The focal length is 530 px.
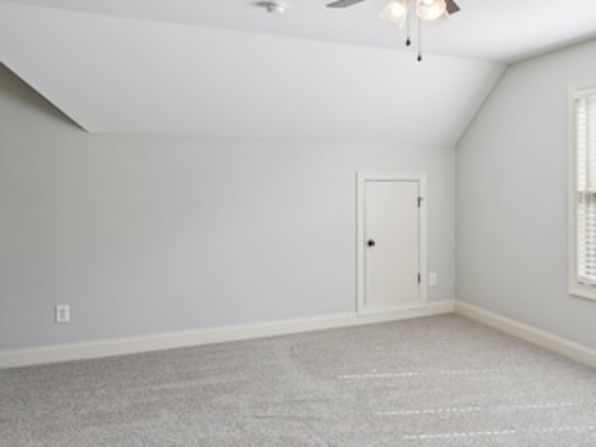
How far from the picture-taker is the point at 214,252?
470 cm

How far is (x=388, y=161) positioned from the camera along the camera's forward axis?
203 inches

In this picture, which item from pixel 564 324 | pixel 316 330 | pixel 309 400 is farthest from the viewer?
pixel 316 330

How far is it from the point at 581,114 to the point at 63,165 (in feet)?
13.1

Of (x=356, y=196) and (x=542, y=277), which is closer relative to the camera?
(x=542, y=277)

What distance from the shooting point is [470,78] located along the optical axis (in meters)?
4.56

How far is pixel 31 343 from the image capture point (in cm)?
426

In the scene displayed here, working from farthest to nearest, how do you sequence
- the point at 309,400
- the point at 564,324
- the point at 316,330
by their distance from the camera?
the point at 316,330, the point at 564,324, the point at 309,400

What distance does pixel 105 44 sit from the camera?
3.62 m

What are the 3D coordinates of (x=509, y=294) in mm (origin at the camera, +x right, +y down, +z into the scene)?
(1917, 628, 4698)

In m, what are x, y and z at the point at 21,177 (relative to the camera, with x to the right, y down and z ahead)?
(-2.03, -0.36, 4.15)

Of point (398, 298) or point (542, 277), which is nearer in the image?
point (542, 277)

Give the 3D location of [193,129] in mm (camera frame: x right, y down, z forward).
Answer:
(-847, -794, 4488)

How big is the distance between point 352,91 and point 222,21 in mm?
1342

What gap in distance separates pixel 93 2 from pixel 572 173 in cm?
353

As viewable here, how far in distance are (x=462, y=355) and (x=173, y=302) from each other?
240 cm

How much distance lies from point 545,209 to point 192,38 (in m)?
3.05

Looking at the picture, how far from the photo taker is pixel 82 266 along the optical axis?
4.34 metres

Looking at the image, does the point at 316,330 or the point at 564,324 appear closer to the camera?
the point at 564,324

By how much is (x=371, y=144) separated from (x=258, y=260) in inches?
60.9

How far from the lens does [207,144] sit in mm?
4610

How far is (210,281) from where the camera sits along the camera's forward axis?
185 inches

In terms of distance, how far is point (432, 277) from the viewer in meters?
5.40
